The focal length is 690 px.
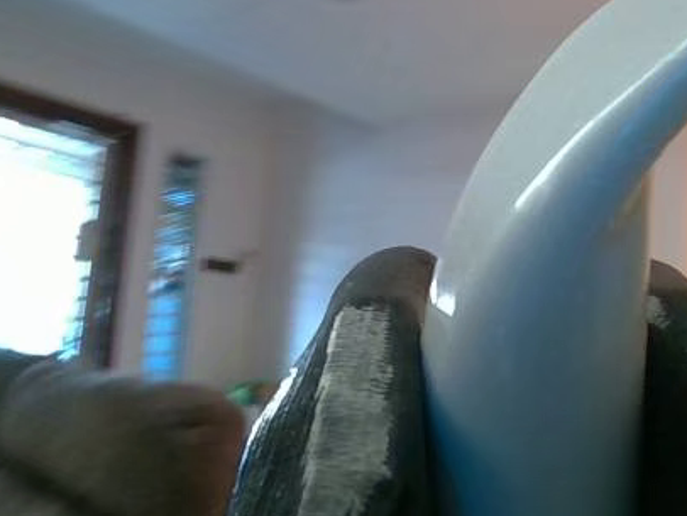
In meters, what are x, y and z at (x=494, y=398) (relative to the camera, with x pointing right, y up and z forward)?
(0.013, -0.012, 0.060)

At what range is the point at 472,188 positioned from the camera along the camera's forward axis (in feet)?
0.220

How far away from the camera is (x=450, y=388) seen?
6.1 centimetres

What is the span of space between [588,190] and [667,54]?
13mm

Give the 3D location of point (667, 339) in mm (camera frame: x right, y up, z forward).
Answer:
(30, -8, 62)

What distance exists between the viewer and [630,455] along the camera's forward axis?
0.062 meters

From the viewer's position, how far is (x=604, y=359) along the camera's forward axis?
0.194ft

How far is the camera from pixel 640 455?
6.2cm

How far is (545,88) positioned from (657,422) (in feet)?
0.109

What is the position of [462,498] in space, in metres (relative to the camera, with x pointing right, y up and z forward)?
(0.011, -0.022, 0.063)

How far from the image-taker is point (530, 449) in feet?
0.199

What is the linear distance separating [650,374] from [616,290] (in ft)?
0.040

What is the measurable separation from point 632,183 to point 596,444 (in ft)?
0.078

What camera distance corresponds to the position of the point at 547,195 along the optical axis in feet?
0.184

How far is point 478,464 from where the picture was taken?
6.2cm

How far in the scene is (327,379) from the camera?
61mm

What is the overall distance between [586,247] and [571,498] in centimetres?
2.4
